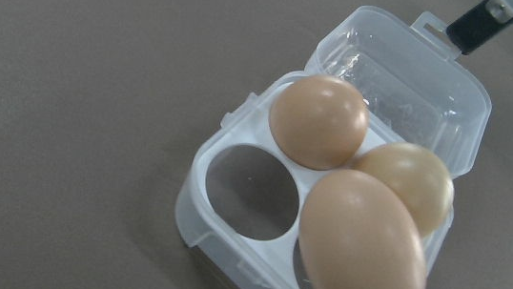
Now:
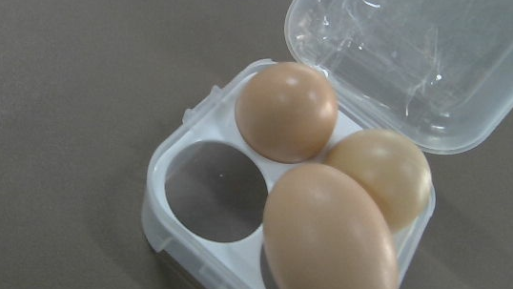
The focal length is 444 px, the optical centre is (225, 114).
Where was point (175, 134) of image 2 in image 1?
moved
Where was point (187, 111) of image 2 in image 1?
moved
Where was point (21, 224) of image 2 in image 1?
[40, 162]
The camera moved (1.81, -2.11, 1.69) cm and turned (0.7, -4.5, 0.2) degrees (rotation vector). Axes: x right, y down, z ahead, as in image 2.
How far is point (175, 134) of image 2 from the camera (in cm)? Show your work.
Match in image 1: it moved, so can't triangulate
Estimated depth ~ 18.5 cm
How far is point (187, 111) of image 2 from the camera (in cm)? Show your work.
Match in image 1: it moved, so can't triangulate
Estimated depth ~ 19.3 cm
